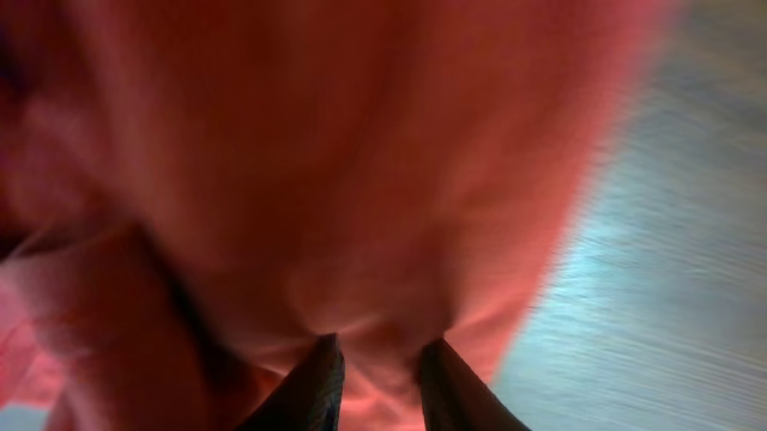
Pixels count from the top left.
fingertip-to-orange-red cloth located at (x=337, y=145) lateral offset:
left by 0.9 cm
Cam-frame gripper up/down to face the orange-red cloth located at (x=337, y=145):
up
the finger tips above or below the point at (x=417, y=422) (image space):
above
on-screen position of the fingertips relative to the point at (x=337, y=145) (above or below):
below
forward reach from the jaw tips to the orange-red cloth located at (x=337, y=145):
1.0 cm
